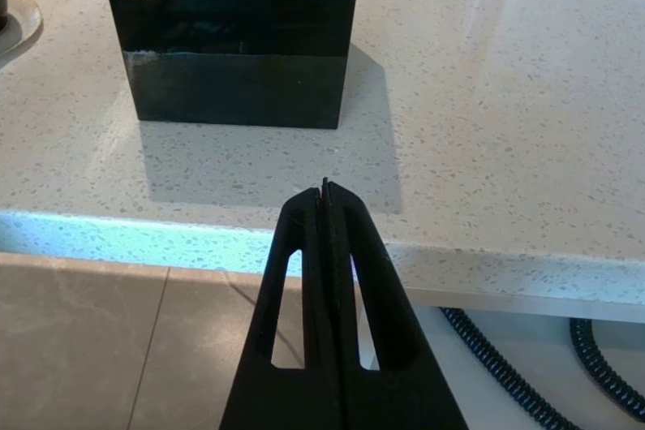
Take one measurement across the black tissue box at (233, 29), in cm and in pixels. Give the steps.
True size ≈ 12.8 cm
Edges: (115, 29), (351, 29)
Size in pixels = 351 − 115 = 236 px
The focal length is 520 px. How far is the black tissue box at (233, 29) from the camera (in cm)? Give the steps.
Distance from the camera = focal length × true size ÷ size in pixels = 520 × 12.8 ÷ 236 = 28.2 cm
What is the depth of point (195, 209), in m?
0.280
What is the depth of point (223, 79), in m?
0.303
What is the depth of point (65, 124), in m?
0.326
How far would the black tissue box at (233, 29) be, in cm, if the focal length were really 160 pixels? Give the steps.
Distance from the camera = focal length × true size ÷ size in pixels = 160 × 12.8 ÷ 236 = 8.7 cm
